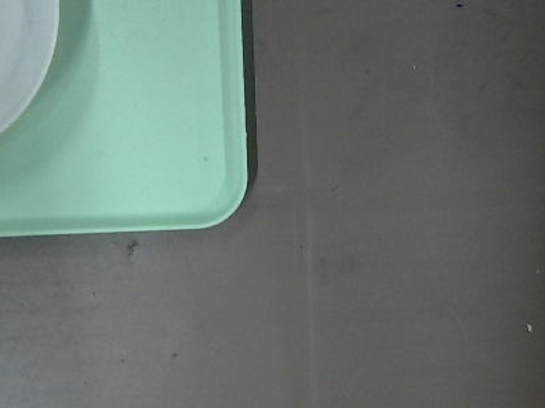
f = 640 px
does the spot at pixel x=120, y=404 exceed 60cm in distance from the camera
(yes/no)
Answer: no
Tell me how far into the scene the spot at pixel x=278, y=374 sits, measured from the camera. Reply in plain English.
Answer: Around 45.2cm.
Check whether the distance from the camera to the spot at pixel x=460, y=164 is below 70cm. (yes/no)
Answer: yes
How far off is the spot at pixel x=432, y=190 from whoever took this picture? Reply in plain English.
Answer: Approximately 43.7cm.
